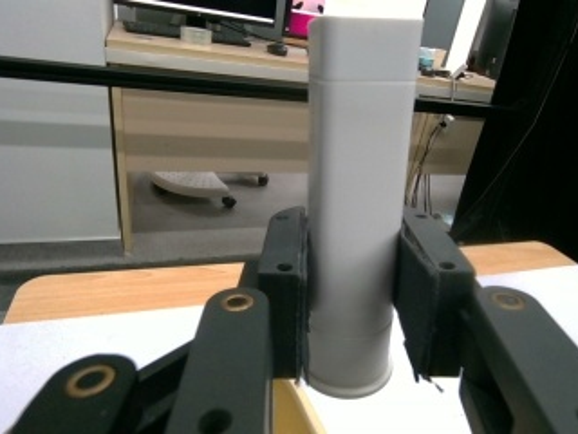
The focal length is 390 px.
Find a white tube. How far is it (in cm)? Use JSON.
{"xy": [363, 49], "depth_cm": 7.7}
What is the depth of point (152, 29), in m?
1.307
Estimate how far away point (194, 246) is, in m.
1.521
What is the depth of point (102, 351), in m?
0.332
